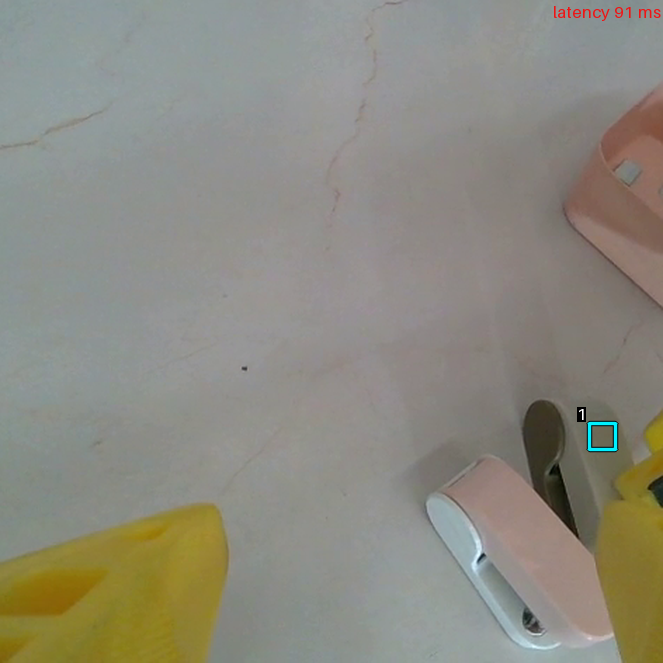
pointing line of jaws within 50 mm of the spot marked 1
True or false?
false
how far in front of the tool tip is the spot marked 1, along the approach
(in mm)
98 mm
